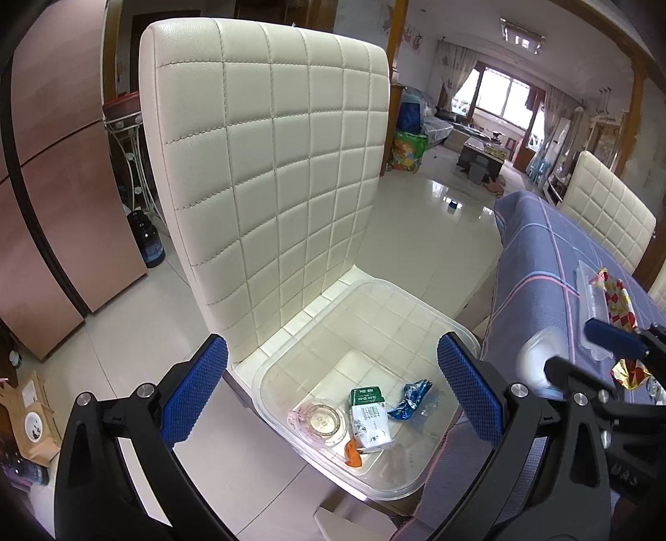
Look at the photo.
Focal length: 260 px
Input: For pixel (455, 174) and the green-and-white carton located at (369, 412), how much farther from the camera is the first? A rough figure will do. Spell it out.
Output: Two thousand three hundred fifty-eight millimetres
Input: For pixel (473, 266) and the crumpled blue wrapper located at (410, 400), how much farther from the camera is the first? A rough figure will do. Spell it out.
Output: One thousand one hundred eight millimetres
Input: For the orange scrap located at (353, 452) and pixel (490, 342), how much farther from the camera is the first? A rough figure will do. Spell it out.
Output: Fifty millimetres
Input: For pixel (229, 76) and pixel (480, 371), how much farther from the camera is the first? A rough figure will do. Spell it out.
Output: Ninety-three millimetres
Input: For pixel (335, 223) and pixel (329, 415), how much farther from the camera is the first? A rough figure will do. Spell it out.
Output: Eighty millimetres
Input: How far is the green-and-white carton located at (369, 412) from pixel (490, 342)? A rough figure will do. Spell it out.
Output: Two hundred three millimetres
